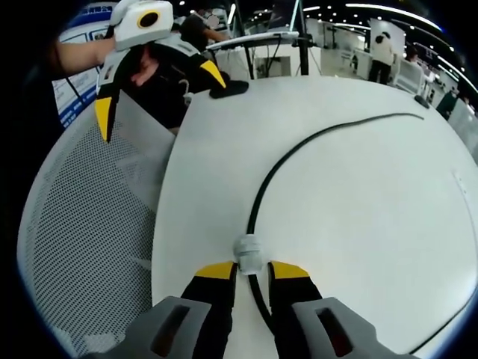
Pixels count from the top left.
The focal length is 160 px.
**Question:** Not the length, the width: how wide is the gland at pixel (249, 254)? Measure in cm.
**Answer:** 2.1 cm

